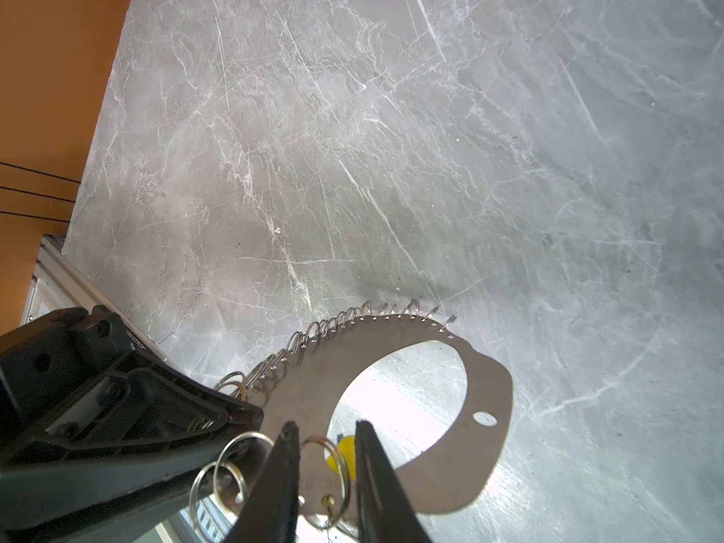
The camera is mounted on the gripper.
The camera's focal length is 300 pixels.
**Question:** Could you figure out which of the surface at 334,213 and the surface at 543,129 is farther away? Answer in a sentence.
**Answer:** Of the surface at 334,213 and the surface at 543,129, the one with the larger depth is the surface at 334,213.

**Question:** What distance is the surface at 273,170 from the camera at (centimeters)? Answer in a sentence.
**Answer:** In this image, the depth of the surface at 273,170 is roughly 31.3 cm.

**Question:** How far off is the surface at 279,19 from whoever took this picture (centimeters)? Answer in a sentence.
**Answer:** Relative to the camera, the surface at 279,19 sits at a depth of 31.5 cm.

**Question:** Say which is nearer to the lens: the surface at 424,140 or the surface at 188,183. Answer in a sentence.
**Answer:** Measured from the camera, the closer of the surface at 424,140 and the surface at 188,183 is the surface at 424,140.

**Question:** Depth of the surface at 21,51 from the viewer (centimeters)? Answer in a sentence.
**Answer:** The z-distance from the camera to the surface at 21,51 is 36.6 cm.

